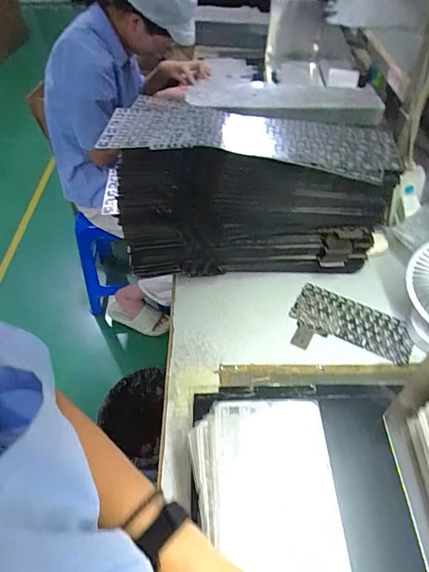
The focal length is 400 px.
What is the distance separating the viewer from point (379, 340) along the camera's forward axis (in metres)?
0.621

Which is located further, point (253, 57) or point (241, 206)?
point (253, 57)

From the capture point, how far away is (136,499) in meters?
0.335

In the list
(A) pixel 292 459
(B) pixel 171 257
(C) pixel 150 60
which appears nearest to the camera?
(A) pixel 292 459

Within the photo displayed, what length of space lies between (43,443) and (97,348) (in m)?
1.524

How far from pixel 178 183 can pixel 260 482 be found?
38.9 cm

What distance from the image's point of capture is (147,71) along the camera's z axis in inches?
48.63

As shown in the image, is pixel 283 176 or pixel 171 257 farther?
pixel 171 257

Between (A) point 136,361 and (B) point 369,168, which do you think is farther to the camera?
(A) point 136,361

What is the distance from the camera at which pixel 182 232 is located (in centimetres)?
60.8

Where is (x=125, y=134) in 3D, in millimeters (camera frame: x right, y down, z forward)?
(-129, -220, 581)

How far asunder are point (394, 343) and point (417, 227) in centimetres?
19.2

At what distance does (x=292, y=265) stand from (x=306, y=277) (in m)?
0.032

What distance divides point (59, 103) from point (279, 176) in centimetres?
85.0

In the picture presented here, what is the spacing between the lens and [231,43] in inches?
51.02

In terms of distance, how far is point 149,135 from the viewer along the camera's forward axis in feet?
1.851

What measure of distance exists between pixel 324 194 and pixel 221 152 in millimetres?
155

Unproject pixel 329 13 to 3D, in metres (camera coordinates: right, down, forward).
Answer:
(0.233, -0.553, 0.813)

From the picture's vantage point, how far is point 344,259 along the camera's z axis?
0.644 meters

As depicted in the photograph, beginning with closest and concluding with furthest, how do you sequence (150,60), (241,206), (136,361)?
(241,206) → (150,60) → (136,361)

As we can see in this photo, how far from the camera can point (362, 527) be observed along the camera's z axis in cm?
47.1

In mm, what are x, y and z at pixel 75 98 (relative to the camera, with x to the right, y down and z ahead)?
(-379, -511, 1091)

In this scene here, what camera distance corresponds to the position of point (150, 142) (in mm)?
548
